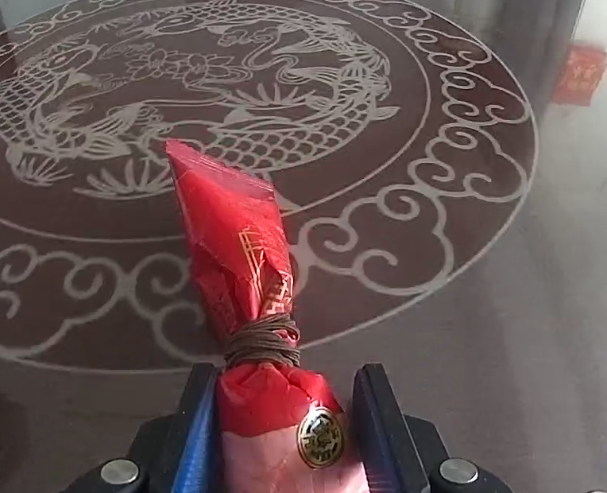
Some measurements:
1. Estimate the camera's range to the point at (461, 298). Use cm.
15.0 cm
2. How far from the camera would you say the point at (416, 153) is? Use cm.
19.7 cm
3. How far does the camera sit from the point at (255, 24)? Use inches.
10.8 in
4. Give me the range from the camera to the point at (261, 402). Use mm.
103 mm
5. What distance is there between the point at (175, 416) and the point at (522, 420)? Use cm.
9.5 cm
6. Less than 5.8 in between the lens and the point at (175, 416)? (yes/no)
yes
